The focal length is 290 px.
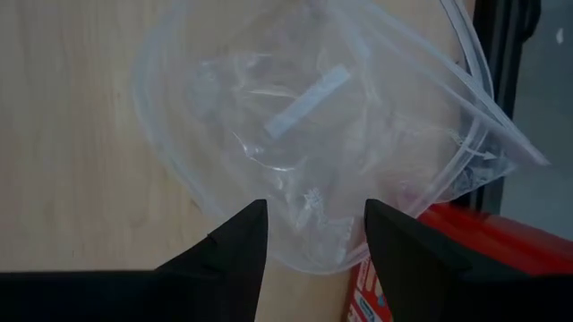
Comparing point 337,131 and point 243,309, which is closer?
point 243,309

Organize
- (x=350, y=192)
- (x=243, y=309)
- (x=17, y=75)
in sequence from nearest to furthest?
(x=243, y=309)
(x=17, y=75)
(x=350, y=192)

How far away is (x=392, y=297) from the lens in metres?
0.084

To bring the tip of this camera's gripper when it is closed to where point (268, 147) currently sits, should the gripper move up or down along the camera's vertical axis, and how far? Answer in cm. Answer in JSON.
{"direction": "up", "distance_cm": 2.9}

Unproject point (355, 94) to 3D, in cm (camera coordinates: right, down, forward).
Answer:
(5.0, -5.1, 21.7)

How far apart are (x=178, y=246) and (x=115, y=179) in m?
0.061

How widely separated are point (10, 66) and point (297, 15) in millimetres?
172

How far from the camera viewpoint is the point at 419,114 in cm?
23.4

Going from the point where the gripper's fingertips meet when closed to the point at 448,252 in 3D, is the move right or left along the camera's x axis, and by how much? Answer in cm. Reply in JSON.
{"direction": "right", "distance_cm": 2.6}

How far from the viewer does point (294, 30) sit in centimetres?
19.8

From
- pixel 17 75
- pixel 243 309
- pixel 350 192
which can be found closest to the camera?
pixel 243 309

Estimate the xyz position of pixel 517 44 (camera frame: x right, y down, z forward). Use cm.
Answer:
(18.1, -9.4, 22.9)

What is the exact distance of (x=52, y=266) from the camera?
0.183 metres

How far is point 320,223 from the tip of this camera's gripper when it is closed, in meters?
0.122

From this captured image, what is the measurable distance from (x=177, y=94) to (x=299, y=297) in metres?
0.177

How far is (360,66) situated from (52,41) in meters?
0.194

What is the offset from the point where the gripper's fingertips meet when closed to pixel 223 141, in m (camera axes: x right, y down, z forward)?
(-0.055, -0.033, 0.089)

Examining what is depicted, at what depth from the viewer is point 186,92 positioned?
187 mm

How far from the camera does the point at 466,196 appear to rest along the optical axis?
0.784 ft

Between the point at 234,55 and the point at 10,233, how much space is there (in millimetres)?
175

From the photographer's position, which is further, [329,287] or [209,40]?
[329,287]

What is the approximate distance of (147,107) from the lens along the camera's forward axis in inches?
7.19

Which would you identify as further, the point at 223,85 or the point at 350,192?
the point at 350,192

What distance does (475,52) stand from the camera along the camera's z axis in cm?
23.3

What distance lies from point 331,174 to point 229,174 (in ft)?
0.251

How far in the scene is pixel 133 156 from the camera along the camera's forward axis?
7.30 inches

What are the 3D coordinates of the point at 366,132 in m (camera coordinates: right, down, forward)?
(0.060, -0.023, 0.225)
